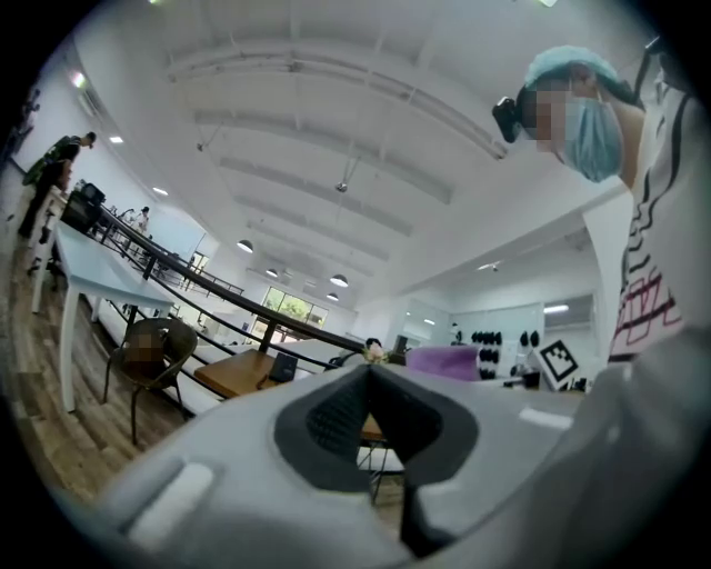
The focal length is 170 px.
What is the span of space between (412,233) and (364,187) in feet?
6.46

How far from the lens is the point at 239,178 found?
428.6 centimetres

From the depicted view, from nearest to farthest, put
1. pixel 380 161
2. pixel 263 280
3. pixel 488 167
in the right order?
pixel 488 167 < pixel 380 161 < pixel 263 280

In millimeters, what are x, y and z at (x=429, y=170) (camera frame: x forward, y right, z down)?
(2978, 1393, -2407)

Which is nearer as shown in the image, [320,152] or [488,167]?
[488,167]

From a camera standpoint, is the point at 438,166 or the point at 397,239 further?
the point at 397,239

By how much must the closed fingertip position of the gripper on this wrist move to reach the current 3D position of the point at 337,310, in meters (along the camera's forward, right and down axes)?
(7.359, -1.161, 1.093)

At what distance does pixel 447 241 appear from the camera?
9.931ft

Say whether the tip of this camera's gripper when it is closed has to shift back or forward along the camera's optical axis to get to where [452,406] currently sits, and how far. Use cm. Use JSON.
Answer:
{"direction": "back", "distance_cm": 5.2}

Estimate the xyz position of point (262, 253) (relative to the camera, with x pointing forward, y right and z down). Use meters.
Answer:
(7.154, -4.708, -1.483)

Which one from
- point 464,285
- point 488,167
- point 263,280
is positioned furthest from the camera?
point 263,280

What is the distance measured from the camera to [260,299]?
6820 millimetres

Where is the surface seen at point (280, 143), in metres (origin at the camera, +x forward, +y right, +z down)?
(3.122, -1.999, -3.447)

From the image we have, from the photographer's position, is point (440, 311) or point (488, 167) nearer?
point (488, 167)

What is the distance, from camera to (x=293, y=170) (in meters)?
3.90

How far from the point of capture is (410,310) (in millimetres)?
5392

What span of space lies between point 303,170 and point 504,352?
6.93 meters

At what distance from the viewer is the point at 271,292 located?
7.02 meters

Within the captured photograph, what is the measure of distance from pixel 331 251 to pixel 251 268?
150.83 inches

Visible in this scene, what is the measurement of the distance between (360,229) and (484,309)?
178.57 inches

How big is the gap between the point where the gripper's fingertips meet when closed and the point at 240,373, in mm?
1071

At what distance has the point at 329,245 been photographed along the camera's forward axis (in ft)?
21.38

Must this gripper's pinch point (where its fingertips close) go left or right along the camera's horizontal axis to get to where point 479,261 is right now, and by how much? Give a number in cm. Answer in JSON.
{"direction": "right", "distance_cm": 175.8}

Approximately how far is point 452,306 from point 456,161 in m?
4.40

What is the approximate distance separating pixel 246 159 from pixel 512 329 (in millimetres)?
8559

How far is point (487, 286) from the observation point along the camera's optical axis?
4199 millimetres

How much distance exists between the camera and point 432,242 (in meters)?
3.58
